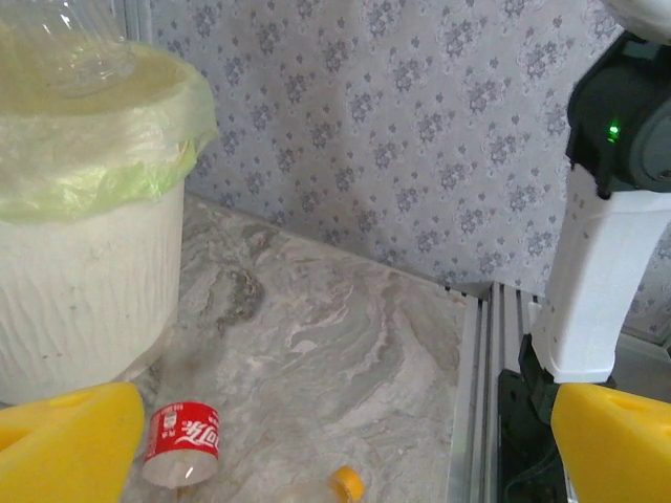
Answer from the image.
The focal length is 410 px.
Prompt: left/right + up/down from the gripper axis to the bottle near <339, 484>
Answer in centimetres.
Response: Move 0.4 centimetres left and 26.8 centimetres down.

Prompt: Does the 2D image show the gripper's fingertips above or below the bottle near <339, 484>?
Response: The gripper's fingertips appear above the bottle near <339, 484> in the 2D image.

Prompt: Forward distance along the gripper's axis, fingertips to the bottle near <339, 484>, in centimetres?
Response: Close to 16.7 centimetres.

